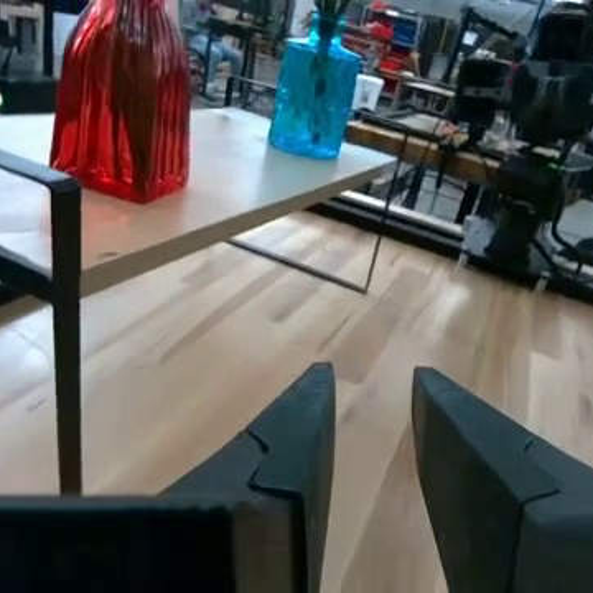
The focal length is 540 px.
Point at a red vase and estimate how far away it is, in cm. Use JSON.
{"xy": [121, 124], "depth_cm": 25.0}
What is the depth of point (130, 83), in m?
0.245
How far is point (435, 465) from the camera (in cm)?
8.9
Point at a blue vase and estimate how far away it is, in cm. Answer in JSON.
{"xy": [322, 65], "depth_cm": 42.1}
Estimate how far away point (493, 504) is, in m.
0.067
